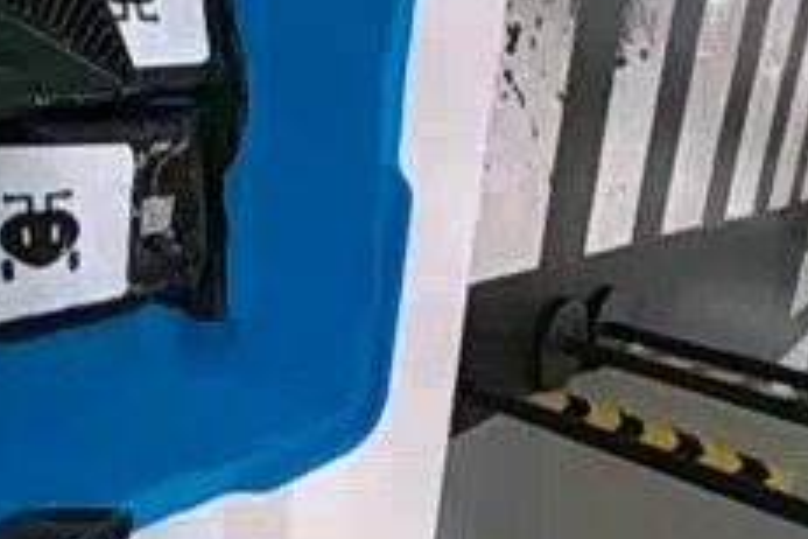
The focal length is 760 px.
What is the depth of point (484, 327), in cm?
215.2
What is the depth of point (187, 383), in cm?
33.1
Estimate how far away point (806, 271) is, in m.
6.22
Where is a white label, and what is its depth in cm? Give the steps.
Pixel: (26, 208)
Opposite edges: (25, 150), (29, 318)
Apparent size = sqrt((29 - 25)**2 + (318 - 150)**2) = 168 px
Actual size ~ 5.3 cm
Depth = focal length * actual size / apparent size = 760 * 5.3 / 168 = 24.0 cm
